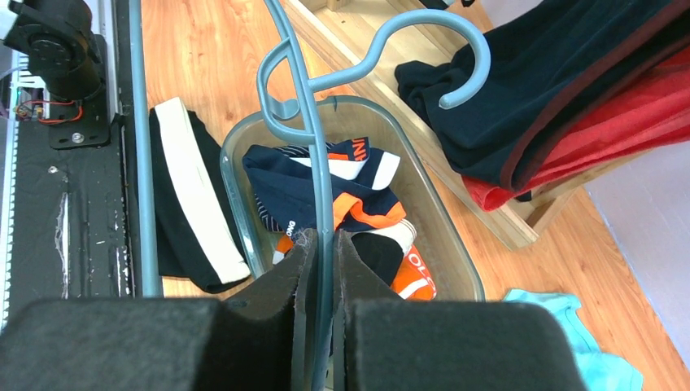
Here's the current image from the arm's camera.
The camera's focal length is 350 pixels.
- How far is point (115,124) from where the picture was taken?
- 19.5 in
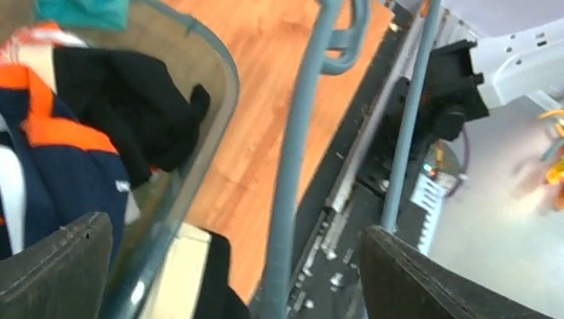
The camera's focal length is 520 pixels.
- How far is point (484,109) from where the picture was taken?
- 22.9 in
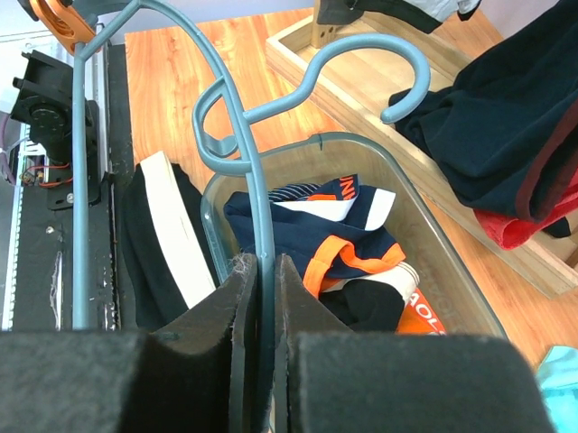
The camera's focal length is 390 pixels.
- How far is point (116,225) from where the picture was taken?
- 21.1 in
